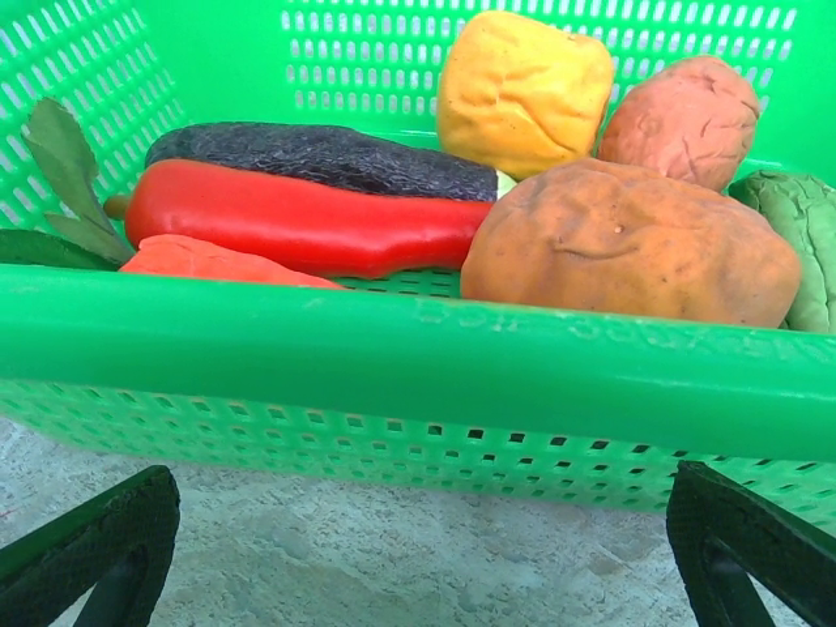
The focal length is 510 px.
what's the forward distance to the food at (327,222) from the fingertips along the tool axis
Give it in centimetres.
10.5
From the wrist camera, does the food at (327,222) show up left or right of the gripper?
left
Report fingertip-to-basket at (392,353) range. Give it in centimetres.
3.1
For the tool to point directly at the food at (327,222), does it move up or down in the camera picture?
up
